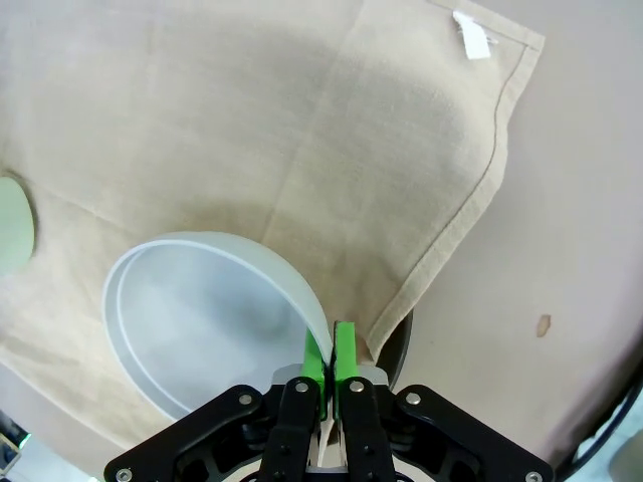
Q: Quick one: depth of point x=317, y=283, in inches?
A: That's 7.5 in.
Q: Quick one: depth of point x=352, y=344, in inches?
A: That's 5.2 in.
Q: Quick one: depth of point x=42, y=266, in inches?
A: That's 8.2 in.
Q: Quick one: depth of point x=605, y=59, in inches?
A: That's 5.7 in.
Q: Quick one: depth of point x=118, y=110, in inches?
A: That's 6.8 in.
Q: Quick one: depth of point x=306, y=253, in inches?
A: That's 7.4 in.
